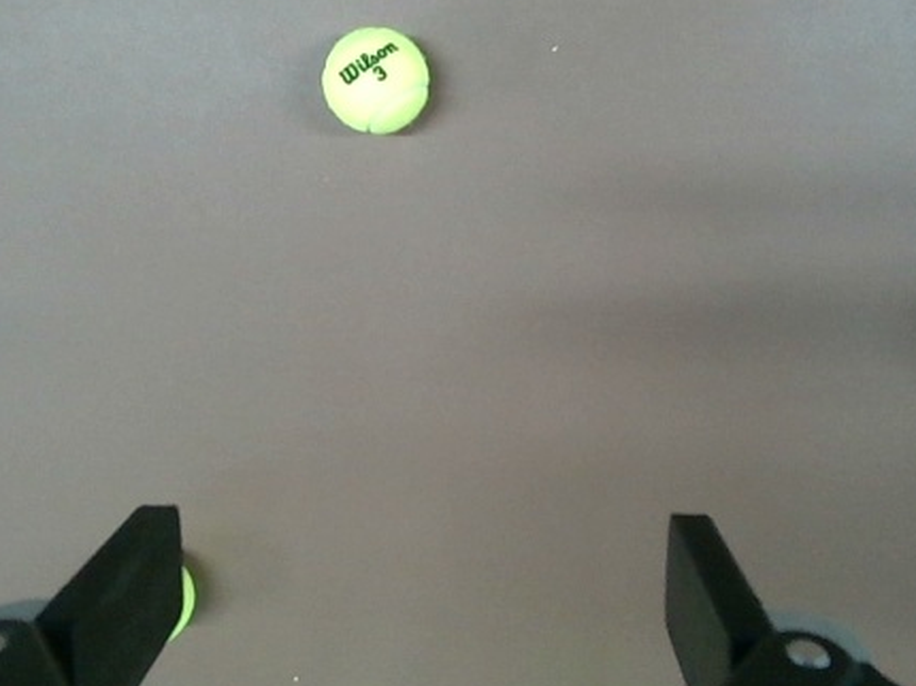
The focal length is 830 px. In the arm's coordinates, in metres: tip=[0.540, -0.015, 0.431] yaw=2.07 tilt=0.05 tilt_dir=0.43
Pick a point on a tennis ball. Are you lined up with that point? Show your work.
Tennis ball: at (373, 79)
Going straight down, the gripper lands at: (465, 248)
Error right in the image ≈ -0.054 m
Error up in the image ≈ 0.117 m
Image right, in the arm's axes = (cos(yaw), sin(yaw)) = (cos(2.07), sin(2.07)) = (-0.479, 0.878)
Image up, in the arm's axes = (-sin(yaw), cos(yaw)) = (-0.878, -0.479)
Move = error right × image right + error up × image up = -0.054 × (-0.479, 0.878) + 0.117 × (-0.878, -0.479) = (-0.077, -0.103) m
New position = tip + move = (0.540, -0.015) + (-0.077, -0.103) = (0.463, -0.118) m
Length of the move = √((-0.077)² + (-0.103)²) = 0.129 m
Lined up (within 0.02 m)? 0.129 ≥ 0.02, so no
